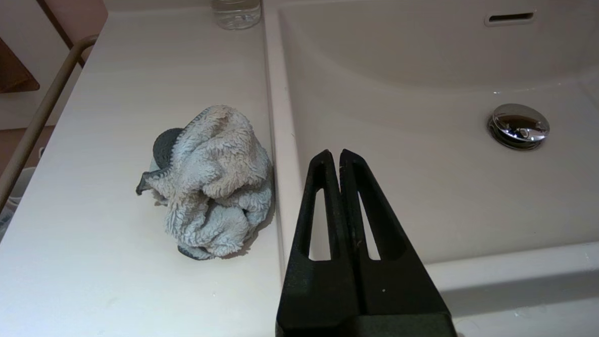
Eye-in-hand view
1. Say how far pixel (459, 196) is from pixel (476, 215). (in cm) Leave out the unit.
2.3
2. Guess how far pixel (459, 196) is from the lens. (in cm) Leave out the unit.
30.2
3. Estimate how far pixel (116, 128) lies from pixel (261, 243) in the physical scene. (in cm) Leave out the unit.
22.0
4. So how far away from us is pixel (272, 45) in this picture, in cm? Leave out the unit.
32.4
